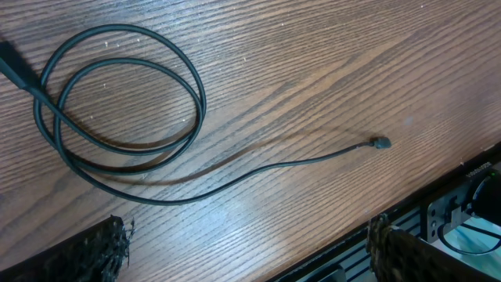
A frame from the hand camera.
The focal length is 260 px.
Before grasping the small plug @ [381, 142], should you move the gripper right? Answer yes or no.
yes
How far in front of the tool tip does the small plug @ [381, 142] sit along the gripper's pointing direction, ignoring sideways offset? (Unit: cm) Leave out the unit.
18.0
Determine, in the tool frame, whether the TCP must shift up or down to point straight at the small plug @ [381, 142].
down
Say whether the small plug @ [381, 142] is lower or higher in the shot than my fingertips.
higher
